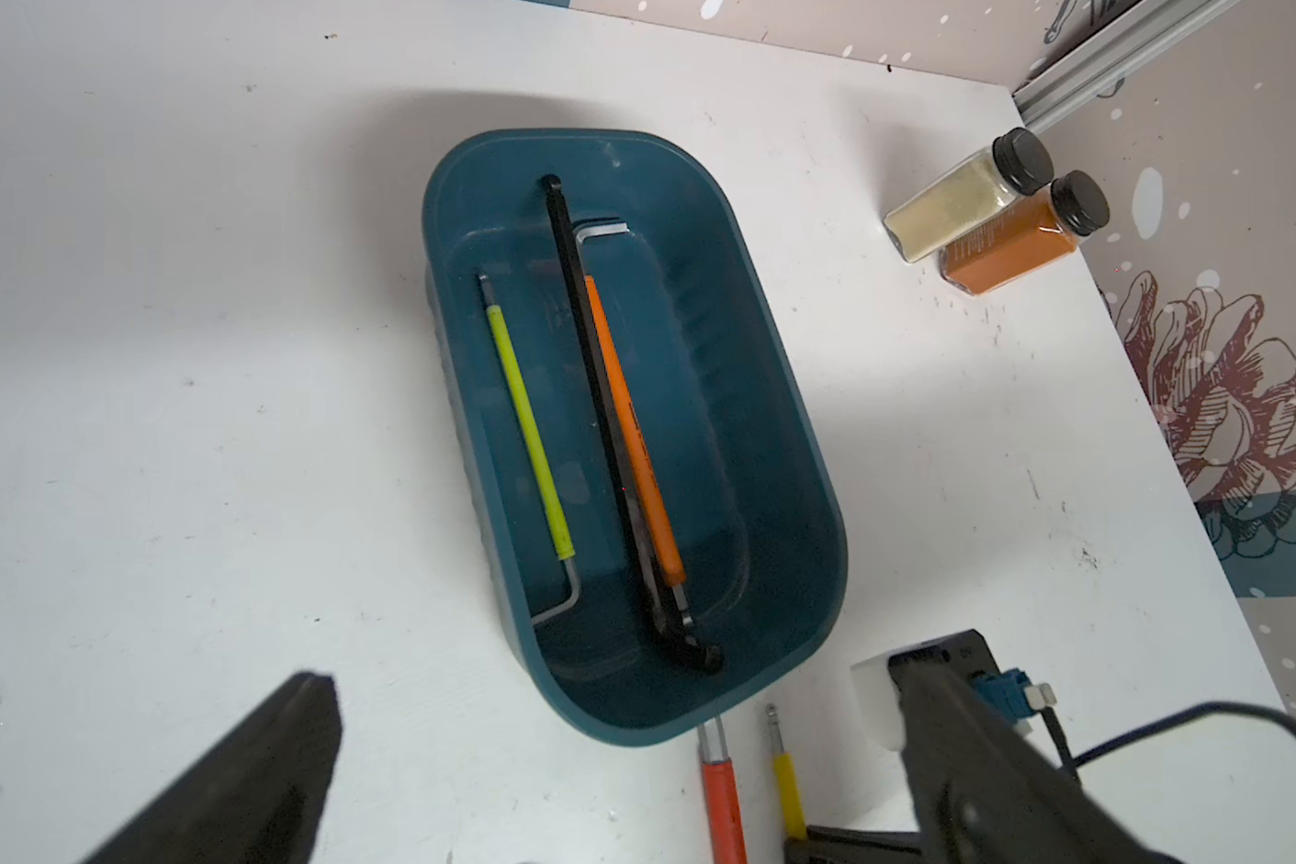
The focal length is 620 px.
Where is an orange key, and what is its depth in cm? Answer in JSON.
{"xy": [634, 435], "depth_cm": 31.9}
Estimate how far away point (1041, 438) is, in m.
0.50
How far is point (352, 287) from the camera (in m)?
0.30
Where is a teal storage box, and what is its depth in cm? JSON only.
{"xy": [774, 454], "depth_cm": 31.7}
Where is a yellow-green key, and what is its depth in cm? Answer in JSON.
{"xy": [526, 424], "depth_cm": 30.6}
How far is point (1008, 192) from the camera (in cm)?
41.9
